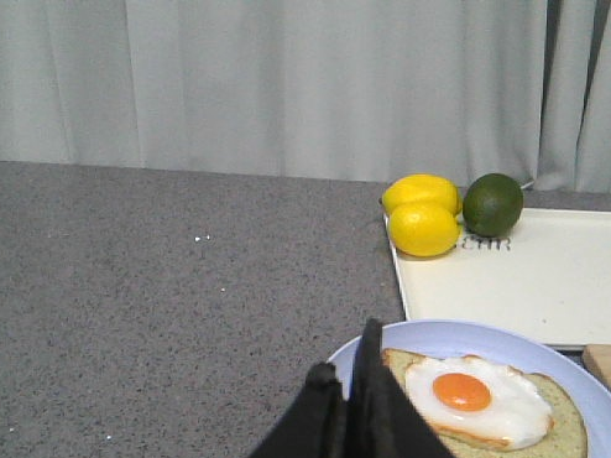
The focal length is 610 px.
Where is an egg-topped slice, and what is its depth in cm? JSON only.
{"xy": [478, 401], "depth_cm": 41.6}
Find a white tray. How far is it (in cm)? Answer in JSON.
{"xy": [576, 279], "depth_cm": 63.4}
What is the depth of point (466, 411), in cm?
41.0
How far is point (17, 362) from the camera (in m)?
0.472
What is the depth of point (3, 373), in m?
0.460
